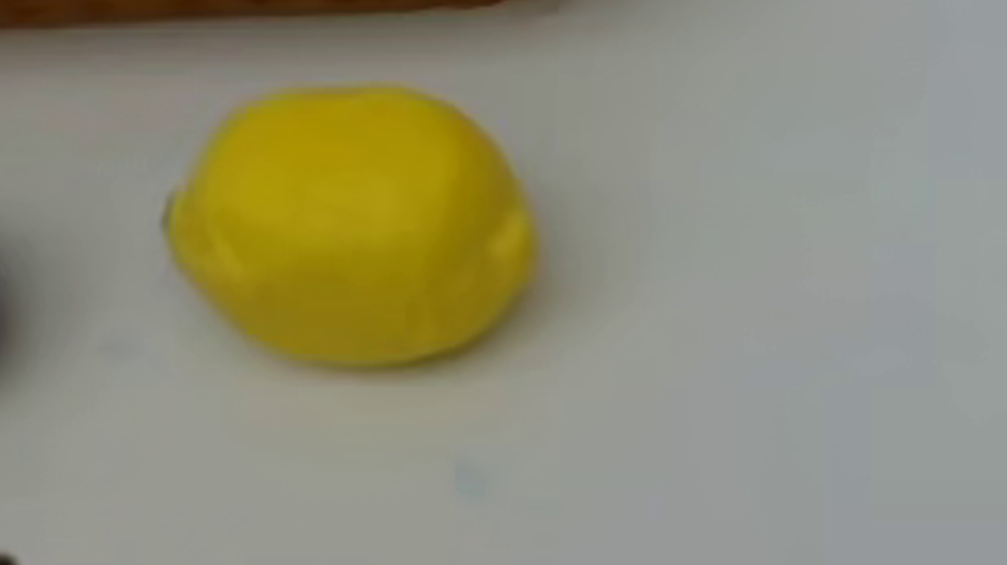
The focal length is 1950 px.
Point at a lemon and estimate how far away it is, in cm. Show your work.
Location: (349, 222)
Opposite edges: (167, 227), (531, 227)
Span in the image = 531 - 167 = 364 px
Physical span: about 8.5 cm
Depth = focal length * physical span / span in the image = 1950 * 8.5 / 364 = 45.5 cm
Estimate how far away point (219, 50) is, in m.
0.550
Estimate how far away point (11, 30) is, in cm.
56.1
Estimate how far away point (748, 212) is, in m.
0.494
